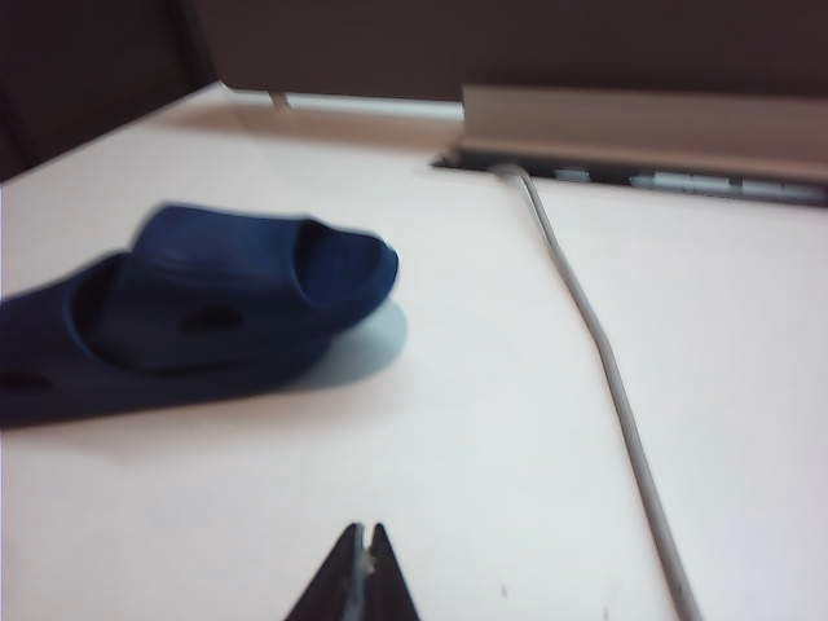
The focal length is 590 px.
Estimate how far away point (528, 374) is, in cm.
36.1
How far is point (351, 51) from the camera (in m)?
0.731
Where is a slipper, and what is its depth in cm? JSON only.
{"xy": [223, 304], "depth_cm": 32.7}
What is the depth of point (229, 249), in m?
0.333
